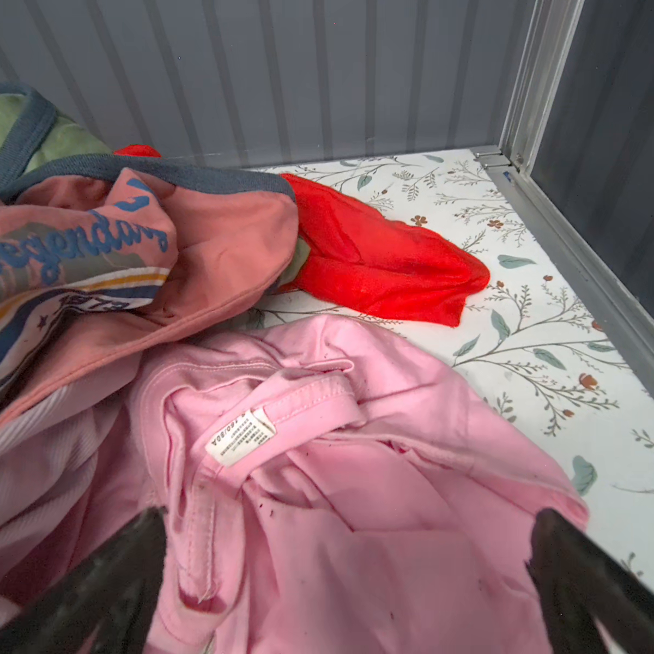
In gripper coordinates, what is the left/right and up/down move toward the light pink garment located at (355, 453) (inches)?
0.2 inches to the right; 2.3 inches down

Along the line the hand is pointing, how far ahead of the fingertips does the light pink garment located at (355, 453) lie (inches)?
Approximately 3.1 inches

